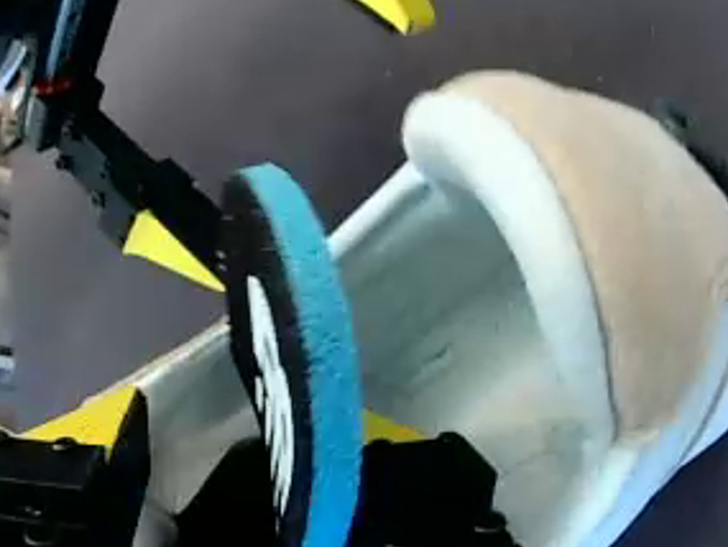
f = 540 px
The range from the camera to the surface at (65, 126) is 154 millimetres.
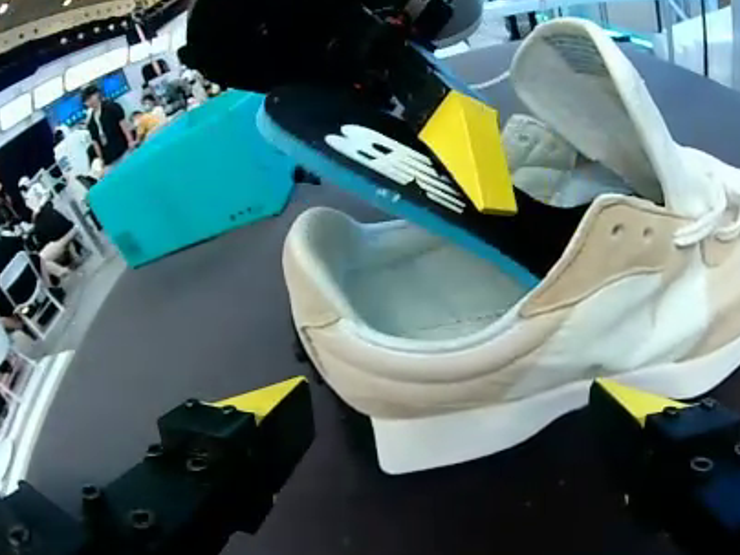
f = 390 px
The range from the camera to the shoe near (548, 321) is 109 millimetres.
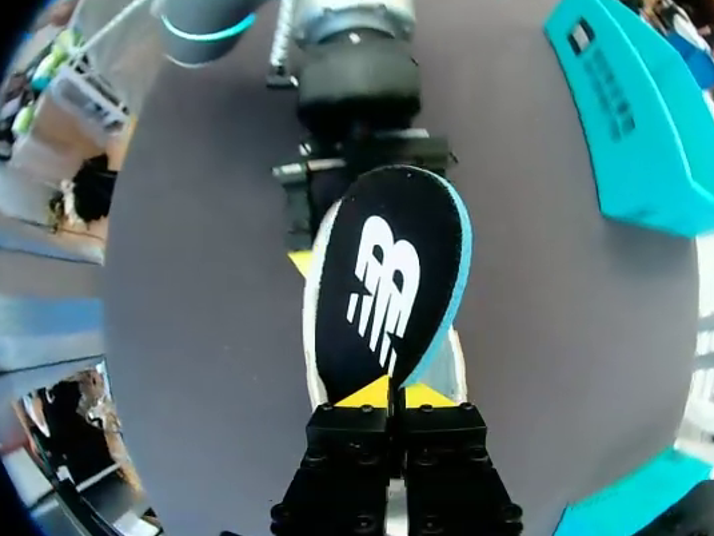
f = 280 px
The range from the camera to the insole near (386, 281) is 116 millimetres.
